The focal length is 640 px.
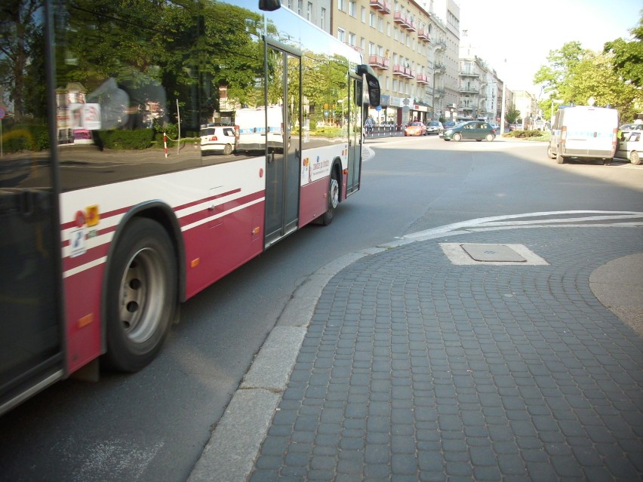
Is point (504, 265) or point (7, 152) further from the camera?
point (504, 265)

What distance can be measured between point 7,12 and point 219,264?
3034 millimetres

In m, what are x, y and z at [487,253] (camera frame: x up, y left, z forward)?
(-0.16, -2.19, 8.43)

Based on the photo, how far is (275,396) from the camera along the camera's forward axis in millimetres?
3881

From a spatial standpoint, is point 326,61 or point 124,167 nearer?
point 124,167

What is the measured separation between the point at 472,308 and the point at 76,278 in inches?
140

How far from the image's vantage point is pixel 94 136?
361cm

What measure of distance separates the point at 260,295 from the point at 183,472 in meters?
3.31

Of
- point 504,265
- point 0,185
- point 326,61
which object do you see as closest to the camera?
point 0,185

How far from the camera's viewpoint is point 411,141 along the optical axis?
47844 millimetres

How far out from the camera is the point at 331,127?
10086 mm

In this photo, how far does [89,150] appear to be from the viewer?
355 cm

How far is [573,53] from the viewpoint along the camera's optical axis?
76812mm

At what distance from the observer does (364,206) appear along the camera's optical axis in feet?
44.0

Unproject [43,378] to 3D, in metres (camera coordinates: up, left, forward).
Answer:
(-0.69, 1.41, 3.23)

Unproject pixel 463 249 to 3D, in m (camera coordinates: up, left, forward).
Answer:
(-0.11, -1.92, 8.65)

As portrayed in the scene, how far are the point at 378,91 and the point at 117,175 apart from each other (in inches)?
380

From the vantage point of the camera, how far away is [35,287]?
313cm

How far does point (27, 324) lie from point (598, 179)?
20.1 m

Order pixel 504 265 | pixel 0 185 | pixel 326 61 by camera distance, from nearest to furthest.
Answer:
1. pixel 0 185
2. pixel 504 265
3. pixel 326 61

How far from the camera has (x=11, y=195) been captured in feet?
9.68

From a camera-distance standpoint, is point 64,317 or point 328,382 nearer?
point 64,317

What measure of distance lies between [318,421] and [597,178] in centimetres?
1964
